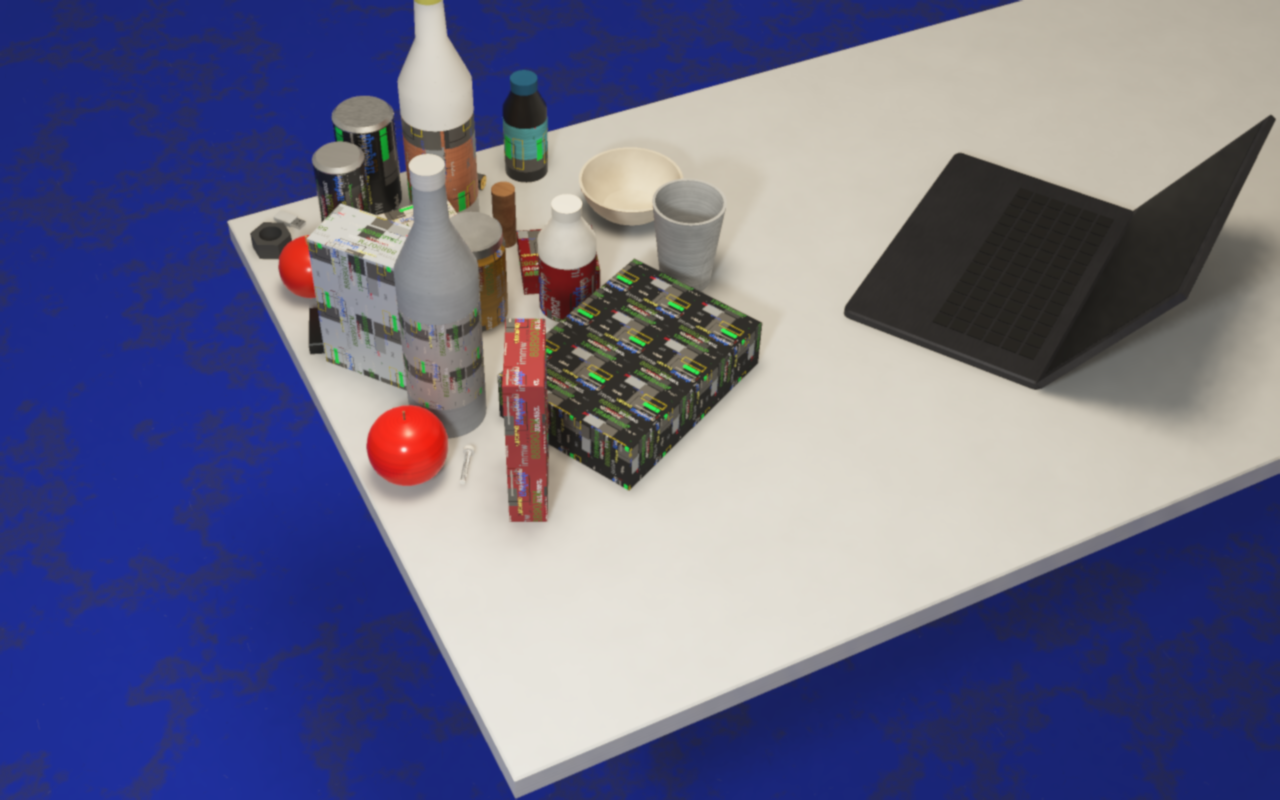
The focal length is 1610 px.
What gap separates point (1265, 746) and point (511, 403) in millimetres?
1360

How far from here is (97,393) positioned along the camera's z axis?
262.5 centimetres

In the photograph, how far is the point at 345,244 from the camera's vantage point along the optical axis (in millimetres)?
1509

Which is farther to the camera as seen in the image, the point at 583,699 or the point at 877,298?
the point at 877,298

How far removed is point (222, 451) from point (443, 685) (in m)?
0.582

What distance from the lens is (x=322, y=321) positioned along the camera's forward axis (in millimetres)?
1589

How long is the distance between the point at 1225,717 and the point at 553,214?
4.186 feet

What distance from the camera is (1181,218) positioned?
5.374 ft

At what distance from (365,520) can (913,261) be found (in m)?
1.059

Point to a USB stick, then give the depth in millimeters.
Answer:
(289, 219), 1776 millimeters

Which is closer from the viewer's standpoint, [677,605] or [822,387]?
[677,605]

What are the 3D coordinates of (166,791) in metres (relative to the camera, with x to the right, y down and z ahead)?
(-0.623, 0.515, 2.117)

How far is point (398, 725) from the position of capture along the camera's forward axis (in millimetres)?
2196

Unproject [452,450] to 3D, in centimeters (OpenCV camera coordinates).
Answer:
(-18.1, 4.9, 154.9)

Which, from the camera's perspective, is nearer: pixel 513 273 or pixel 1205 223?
pixel 1205 223

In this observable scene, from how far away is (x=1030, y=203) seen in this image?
181.9 cm

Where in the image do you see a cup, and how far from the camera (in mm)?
(688, 241), 1651 mm

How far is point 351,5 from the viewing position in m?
3.458

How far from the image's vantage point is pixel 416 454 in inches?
57.87
